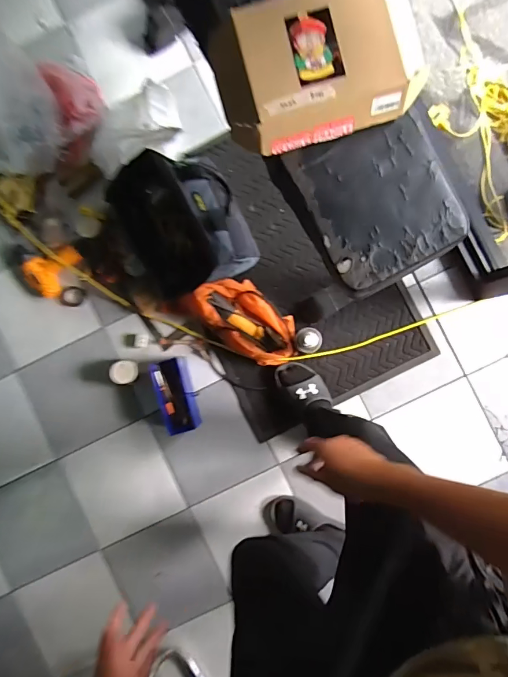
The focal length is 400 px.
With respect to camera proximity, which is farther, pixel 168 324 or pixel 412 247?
pixel 168 324

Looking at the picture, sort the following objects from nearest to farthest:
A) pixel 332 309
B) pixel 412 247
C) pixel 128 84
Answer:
pixel 412 247
pixel 332 309
pixel 128 84

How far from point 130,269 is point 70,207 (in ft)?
0.95

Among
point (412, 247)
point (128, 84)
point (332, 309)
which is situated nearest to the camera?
point (412, 247)

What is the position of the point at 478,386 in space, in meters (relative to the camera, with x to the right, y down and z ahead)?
(0.652, 0.141, 1.176)

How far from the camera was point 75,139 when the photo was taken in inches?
46.65

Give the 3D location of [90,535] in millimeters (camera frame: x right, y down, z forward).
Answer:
(-521, 628, 1288)

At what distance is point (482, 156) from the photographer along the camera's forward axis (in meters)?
1.35

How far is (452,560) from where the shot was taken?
49.6 centimetres

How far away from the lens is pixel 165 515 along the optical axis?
47.27 inches

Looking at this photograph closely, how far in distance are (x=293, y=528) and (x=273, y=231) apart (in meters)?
0.85

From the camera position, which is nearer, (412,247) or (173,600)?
(412,247)

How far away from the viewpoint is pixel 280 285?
4.017 ft

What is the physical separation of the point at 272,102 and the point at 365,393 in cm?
81.2

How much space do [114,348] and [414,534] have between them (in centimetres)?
95.9

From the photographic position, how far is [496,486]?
1.16 metres

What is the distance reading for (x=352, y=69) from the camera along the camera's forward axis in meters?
0.68

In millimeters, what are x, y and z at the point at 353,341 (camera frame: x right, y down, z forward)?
(290, 8, 1182)

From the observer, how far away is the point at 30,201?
4.083 feet

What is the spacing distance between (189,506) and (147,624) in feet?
2.09

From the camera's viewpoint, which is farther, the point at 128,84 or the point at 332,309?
the point at 128,84

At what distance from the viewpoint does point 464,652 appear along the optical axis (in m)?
0.44

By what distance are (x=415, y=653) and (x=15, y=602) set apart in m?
1.29
